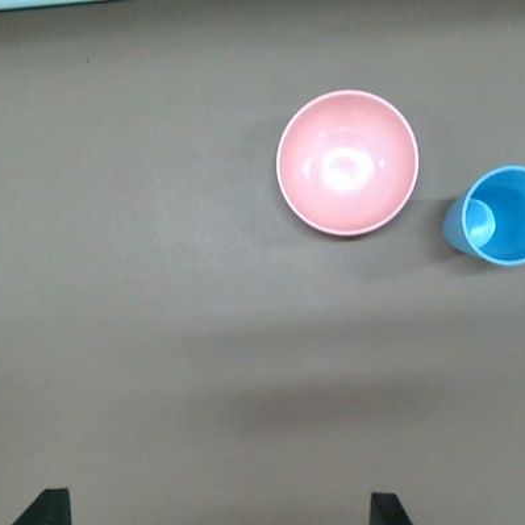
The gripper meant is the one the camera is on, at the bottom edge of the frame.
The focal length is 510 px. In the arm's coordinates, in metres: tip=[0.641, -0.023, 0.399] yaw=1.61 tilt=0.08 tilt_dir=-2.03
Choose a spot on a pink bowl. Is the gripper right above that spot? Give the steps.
Pink bowl: at (346, 162)
Spot straight below the gripper: (271, 343)
Gap right in the image: about 0.082 m
Gap up in the image: about 0.192 m
Image right, in the arm's axes = (cos(yaw), sin(yaw)) = (cos(1.61), sin(1.61)) = (-0.039, 0.999)
Image up, in the arm's axes = (-sin(yaw), cos(yaw)) = (-0.999, -0.039)
Move = gap right * image right + gap up * image up = 0.082 * (-0.039, 0.999) + 0.192 * (-0.999, -0.039) = (-0.195, 0.074) m
Goal = tip + move = (0.641, -0.023) + (-0.195, 0.074) = (0.446, 0.051) m
Distance to move = sqrt((-0.195)^2 + 0.074^2) = 0.209 m
Lined up (within 0.02 m)? 0.209 >= 0.02, so no
